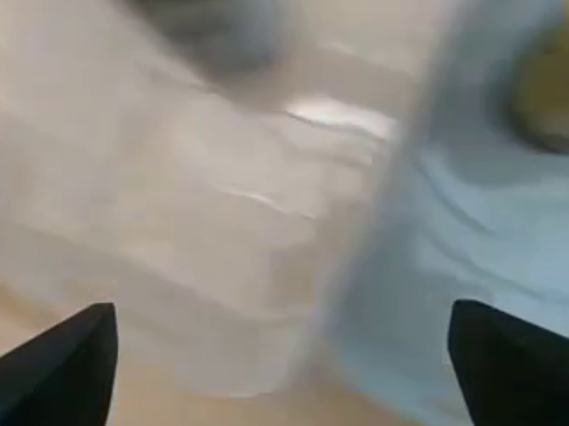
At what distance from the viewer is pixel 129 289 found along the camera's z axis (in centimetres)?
28.0

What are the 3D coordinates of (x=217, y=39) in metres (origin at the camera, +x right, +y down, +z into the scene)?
(-0.027, -0.068, 0.222)

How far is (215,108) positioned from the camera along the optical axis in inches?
10.79

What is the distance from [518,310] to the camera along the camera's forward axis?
246mm

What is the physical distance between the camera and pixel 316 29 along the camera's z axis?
0.875 ft

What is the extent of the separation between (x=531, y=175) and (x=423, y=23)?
0.080 metres

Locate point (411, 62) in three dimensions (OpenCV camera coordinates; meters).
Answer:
(0.055, -0.067, 0.259)

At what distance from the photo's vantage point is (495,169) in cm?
24.8

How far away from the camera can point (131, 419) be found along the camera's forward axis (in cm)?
27.7

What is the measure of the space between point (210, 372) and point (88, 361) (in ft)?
0.639

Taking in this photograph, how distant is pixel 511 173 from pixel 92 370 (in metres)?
0.208

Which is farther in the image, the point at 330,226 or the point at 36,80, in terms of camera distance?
the point at 36,80

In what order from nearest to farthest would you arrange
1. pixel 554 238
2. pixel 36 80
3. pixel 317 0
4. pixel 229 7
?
pixel 229 7, pixel 554 238, pixel 317 0, pixel 36 80

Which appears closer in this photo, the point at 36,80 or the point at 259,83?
the point at 259,83

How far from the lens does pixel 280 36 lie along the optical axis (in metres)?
0.253

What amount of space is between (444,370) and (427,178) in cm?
8.4

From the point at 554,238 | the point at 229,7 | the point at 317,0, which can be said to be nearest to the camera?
the point at 229,7

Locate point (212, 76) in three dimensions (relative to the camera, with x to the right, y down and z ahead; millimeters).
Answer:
(-35, -66, 274)

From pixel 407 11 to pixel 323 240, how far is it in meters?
0.109

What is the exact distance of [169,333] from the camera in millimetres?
275

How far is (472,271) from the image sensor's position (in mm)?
250

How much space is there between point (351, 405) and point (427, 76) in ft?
0.495

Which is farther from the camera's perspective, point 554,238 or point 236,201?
point 236,201
